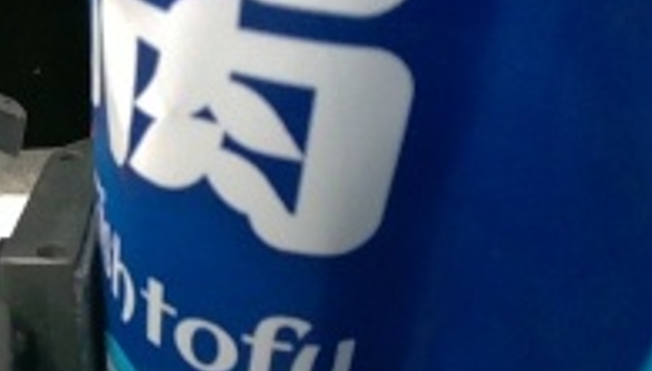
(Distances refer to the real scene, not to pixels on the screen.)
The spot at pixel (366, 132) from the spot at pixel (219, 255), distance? 0.017 m
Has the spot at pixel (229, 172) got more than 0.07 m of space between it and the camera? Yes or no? No
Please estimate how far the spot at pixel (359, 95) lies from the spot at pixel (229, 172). 0.012 m
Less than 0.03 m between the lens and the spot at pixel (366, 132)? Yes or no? No
